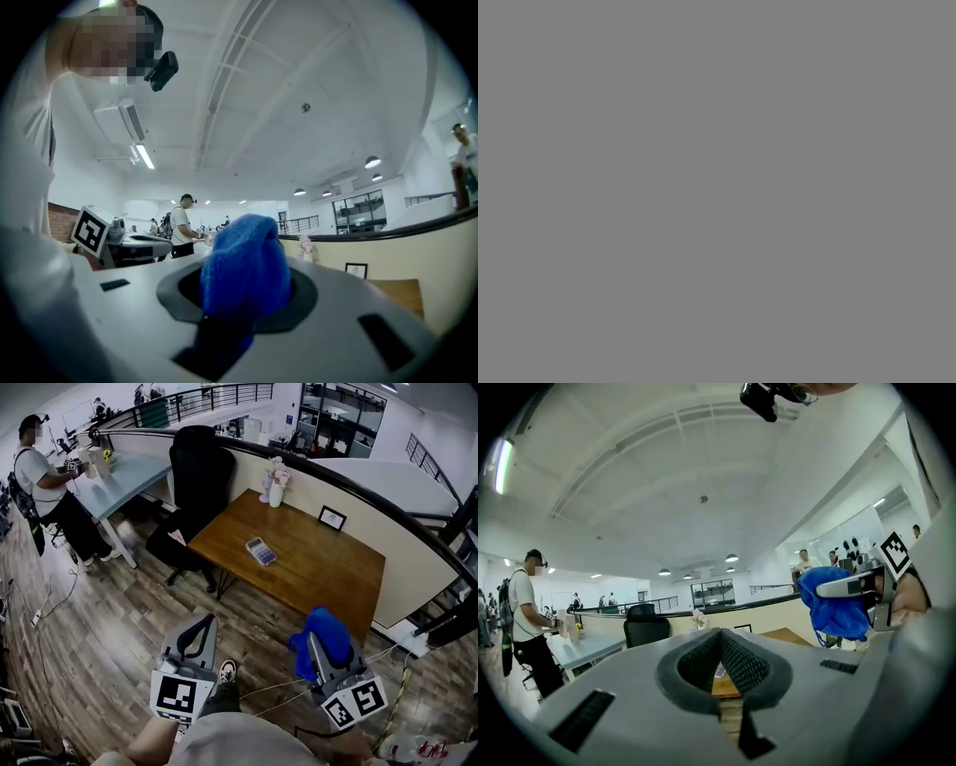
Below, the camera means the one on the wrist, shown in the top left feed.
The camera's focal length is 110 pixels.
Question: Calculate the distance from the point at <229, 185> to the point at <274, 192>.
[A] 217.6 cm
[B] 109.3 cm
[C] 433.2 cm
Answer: [A]

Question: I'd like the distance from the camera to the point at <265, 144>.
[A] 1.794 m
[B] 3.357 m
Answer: [B]

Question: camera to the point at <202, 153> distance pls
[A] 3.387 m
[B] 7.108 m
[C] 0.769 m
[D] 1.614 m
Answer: [A]

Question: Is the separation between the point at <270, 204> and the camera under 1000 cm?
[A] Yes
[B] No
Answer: [A]

